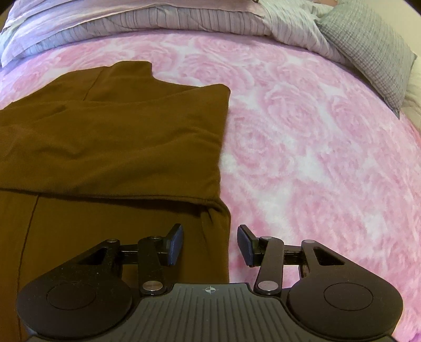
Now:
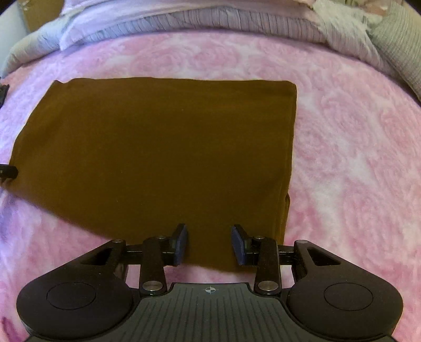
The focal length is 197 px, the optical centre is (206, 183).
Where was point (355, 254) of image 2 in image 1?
hidden
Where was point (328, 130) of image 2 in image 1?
[273, 129]
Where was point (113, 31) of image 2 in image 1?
[51, 41]
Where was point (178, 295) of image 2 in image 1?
on the gripper
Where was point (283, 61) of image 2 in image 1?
[223, 59]
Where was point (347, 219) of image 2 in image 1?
[300, 225]
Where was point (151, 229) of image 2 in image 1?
hidden
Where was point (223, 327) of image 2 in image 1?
on the gripper
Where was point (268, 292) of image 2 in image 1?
on the gripper
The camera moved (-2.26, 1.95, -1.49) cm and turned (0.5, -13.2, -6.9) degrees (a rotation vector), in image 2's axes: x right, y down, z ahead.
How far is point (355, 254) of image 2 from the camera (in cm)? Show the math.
Same point in image 1: hidden, so can't triangulate
Estimated depth ≈ 15.3 cm
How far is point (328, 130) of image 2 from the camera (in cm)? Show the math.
Same point in image 1: (273, 129)
Lens distortion: too large to triangulate
Estimated depth ≈ 23.4 cm
